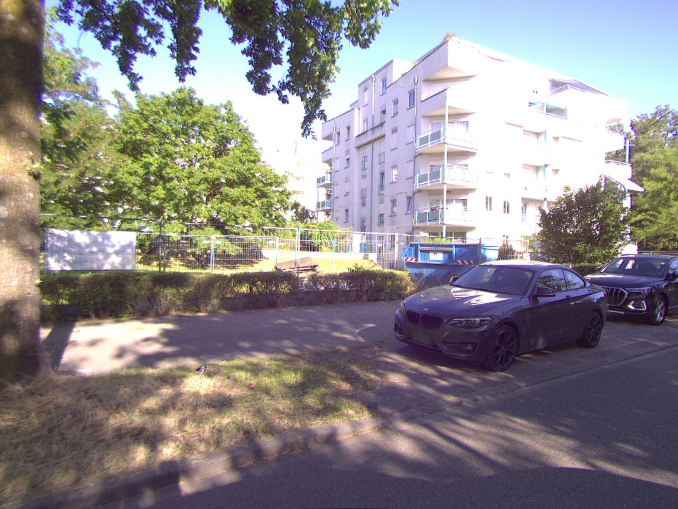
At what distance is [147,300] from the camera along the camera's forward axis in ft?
29.5

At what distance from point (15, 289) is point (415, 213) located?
29.8 m

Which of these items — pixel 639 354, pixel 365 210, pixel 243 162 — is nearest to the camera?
pixel 639 354

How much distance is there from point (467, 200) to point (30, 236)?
3043 centimetres

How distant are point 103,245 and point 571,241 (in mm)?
23008

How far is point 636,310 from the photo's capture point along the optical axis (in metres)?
9.45

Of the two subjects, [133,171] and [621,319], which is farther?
[133,171]

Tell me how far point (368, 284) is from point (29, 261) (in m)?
9.04

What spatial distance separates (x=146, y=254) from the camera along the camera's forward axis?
90.9 ft

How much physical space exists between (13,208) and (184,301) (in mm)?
5981

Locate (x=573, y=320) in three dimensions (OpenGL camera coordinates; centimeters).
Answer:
(388, -104, -679)

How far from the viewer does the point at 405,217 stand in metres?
33.9

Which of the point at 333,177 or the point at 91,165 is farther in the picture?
the point at 333,177

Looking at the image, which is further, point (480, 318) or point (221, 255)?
point (221, 255)

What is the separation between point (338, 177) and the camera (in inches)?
1765

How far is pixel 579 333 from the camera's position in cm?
705

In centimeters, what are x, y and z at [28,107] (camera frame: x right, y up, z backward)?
(-274, 125, -379)

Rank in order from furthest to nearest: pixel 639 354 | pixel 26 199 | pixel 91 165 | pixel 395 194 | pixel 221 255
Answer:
pixel 395 194
pixel 221 255
pixel 91 165
pixel 639 354
pixel 26 199

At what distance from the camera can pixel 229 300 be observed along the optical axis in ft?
33.0

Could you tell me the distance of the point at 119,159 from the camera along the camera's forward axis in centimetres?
2395

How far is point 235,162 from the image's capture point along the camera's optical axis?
80.6 ft

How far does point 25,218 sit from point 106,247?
17963 mm

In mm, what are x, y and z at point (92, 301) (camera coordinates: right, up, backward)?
(-4875, -889, -8410)
